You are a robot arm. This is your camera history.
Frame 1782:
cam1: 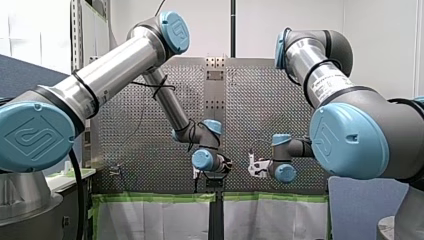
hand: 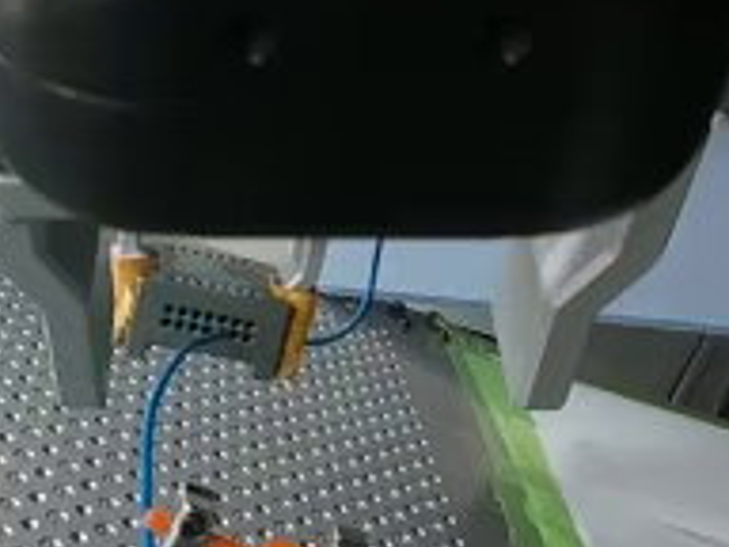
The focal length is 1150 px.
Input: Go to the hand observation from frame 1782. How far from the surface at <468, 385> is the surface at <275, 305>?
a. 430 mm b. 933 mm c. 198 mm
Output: a
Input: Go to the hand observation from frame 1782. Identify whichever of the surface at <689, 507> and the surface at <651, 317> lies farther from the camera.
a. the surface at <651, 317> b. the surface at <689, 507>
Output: a
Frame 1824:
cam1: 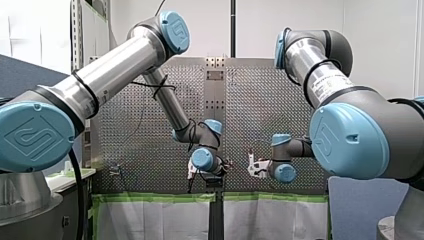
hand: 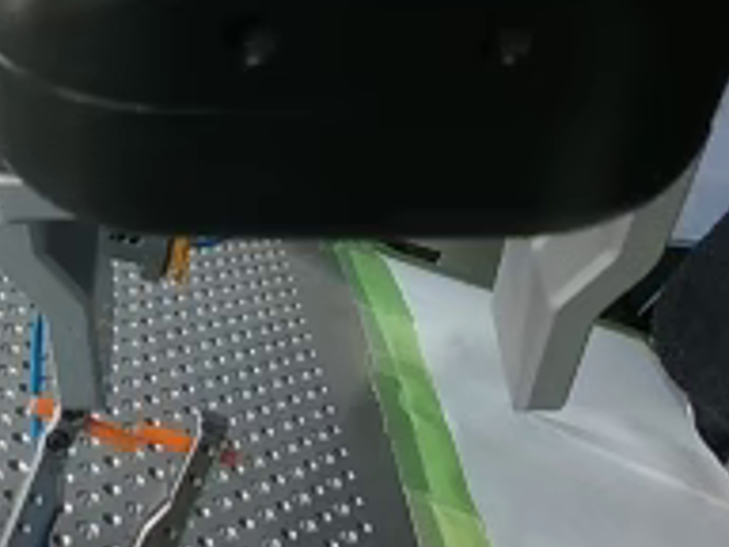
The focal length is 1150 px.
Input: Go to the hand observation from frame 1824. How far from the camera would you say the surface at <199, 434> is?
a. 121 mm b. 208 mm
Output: b
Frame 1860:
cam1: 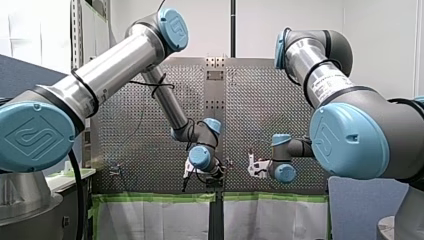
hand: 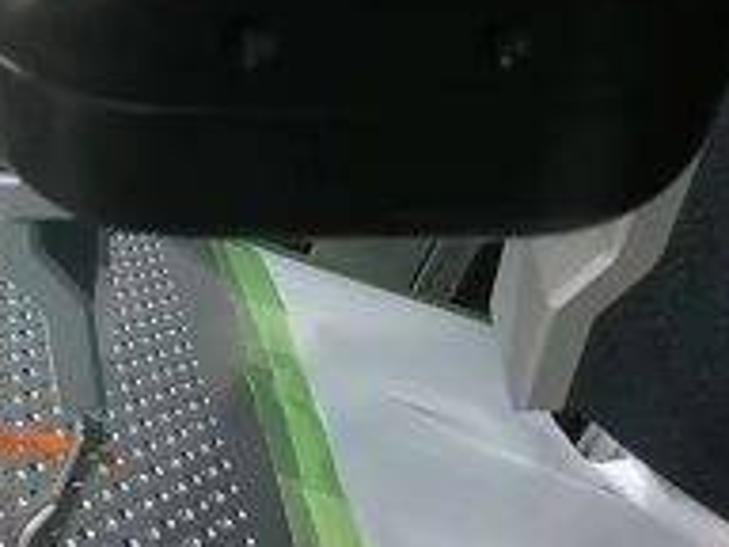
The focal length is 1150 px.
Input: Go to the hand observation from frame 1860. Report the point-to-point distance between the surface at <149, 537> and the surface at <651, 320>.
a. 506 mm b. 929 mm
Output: a
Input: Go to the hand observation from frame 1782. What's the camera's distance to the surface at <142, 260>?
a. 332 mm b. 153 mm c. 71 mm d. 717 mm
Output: a
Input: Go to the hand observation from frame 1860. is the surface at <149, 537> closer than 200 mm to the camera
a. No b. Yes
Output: a
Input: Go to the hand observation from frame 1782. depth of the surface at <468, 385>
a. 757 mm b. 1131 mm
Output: a
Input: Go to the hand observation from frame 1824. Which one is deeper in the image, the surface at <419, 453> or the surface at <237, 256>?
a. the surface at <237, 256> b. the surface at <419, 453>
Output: a
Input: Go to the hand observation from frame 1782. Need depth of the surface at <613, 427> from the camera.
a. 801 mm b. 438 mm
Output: a
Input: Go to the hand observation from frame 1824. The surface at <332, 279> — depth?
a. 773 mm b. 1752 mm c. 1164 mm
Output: a
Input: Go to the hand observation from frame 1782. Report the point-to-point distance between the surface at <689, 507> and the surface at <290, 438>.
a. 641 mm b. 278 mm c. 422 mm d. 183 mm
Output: b
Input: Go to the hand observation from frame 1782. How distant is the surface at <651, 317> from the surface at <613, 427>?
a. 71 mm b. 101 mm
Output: b
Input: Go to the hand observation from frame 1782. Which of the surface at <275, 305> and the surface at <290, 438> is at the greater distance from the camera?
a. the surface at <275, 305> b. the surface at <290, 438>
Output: b
